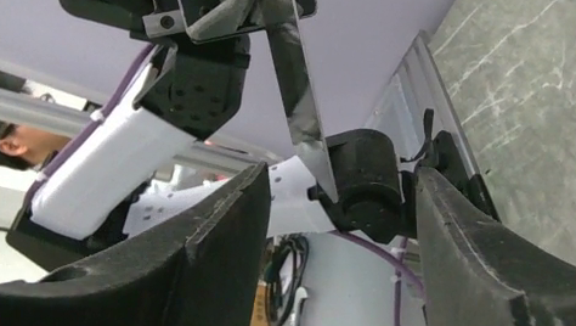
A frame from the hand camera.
> The point at [486, 302] nearer to the lens than the point at [384, 44]?
Yep
> Is the distance from the camera to the point at [376, 303] greater than the distance to the point at [7, 309]?
Yep
> For the log: distance between the point at [486, 302] and the point at [218, 58]? Report lengths in mm.
Just about 308 mm.
> Looking at this photo, would you say the point at [218, 58] is nearer to the camera than the point at [133, 252]?
Nope
> Measure how far the point at [133, 252] and the point at [376, 303] are from each other. Report lengths in mm.
They're about 581 mm apart.
